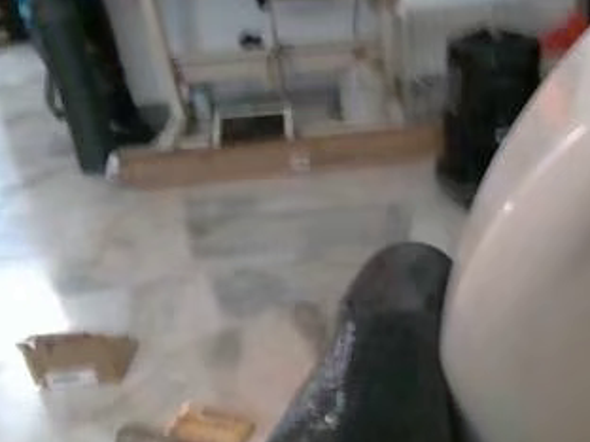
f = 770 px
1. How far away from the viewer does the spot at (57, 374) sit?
141.9 cm
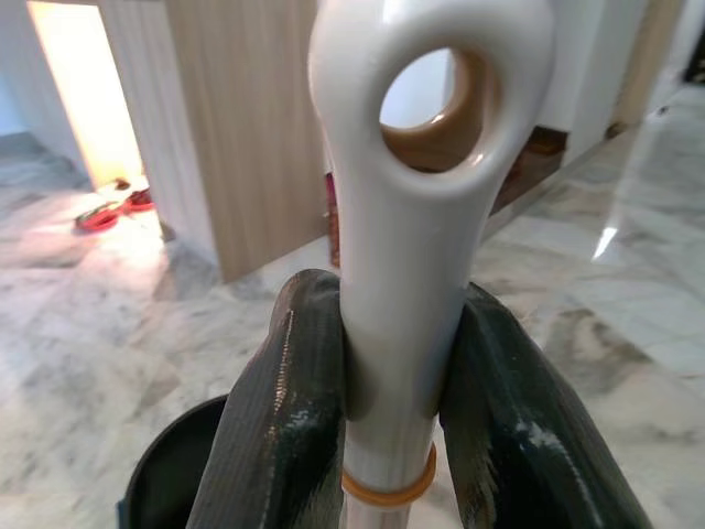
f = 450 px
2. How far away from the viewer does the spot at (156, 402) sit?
99.0 cm
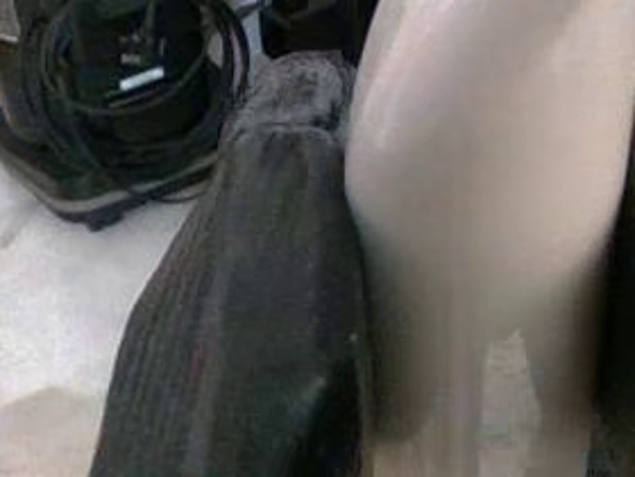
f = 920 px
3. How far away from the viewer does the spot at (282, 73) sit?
8.3 cm
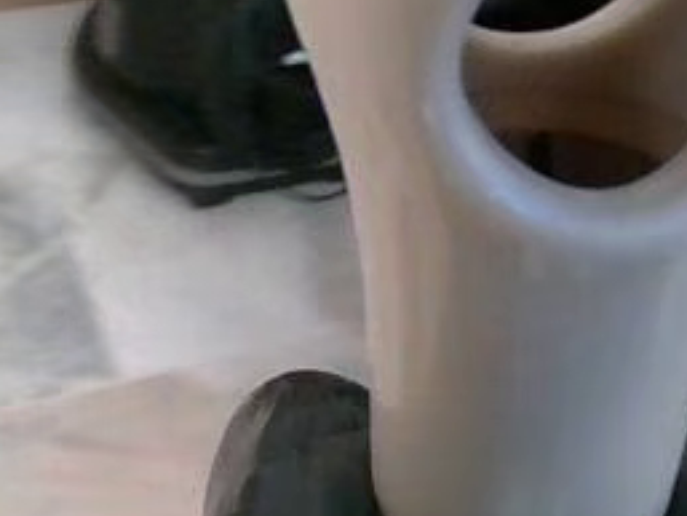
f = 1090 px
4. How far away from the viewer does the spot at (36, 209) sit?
115.0 cm
